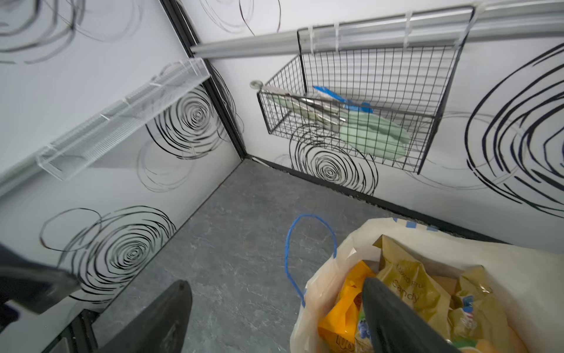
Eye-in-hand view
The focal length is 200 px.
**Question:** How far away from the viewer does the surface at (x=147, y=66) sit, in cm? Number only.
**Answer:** 57.9

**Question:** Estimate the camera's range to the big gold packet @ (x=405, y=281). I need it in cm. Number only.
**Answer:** 28.3

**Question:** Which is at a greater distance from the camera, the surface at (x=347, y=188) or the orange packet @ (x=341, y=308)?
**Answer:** surface at (x=347, y=188)

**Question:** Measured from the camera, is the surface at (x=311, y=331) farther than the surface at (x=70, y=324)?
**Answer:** No.

